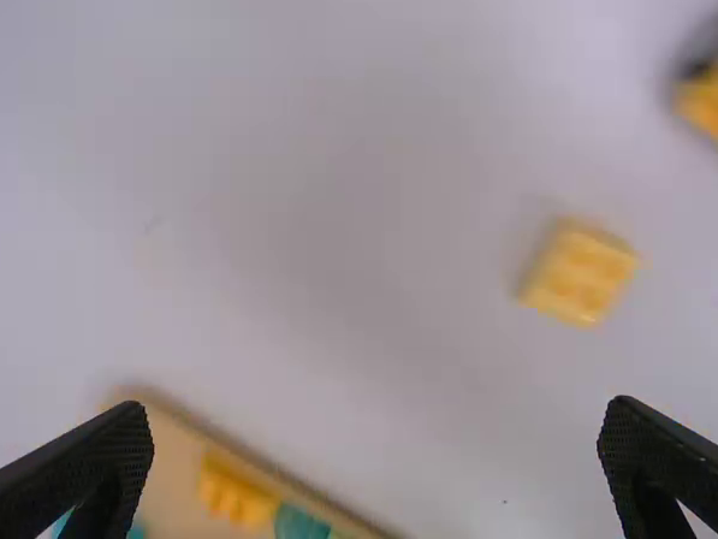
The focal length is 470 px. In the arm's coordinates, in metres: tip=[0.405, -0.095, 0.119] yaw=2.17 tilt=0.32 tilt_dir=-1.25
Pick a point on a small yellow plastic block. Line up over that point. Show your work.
Small yellow plastic block: at (574, 283)
Where the gripper would land: (469, 223)
Offset right in the picture ≈ 0.048 m
Offset up in the picture ≈ -0.020 m
Picture right, in the arm's axes = (cos(yaw), sin(yaw)) = (cos(2.17), sin(2.17)) = (-0.564, 0.826)
Picture up, in the arm's axes = (-sin(yaw), cos(yaw)) = (-0.826, -0.564)
Move = offset right × picture right + offset up × picture up = 0.048 × (-0.564, 0.826) + (-0.020) × (-0.826, -0.564) = (-0.011, 0.051) m
New position = tip + move = (0.405, -0.095) + (-0.011, 0.051) = (0.394, -0.044) m
Length of the move = √((-0.011)² + 0.051²) = 0.052 m
Lined up before moving (within 0.02 m)? 0.052 ≥ 0.02, so no
